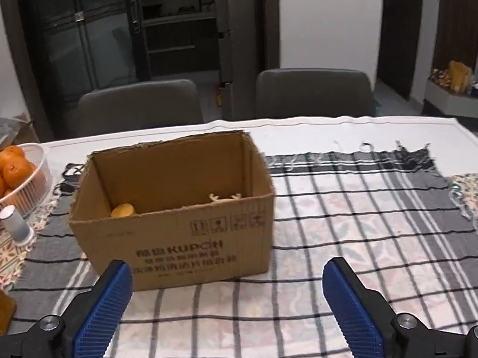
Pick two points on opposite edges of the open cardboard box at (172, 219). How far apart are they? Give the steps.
Actual size: about 20.4 cm
Edge pixels: (162, 141), (182, 286)
Apparent size = sqrt((182 - 162)^2 + (286 - 141)^2) = 146 px
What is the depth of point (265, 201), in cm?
30.6
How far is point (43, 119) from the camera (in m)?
1.637
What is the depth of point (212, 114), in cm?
253.6
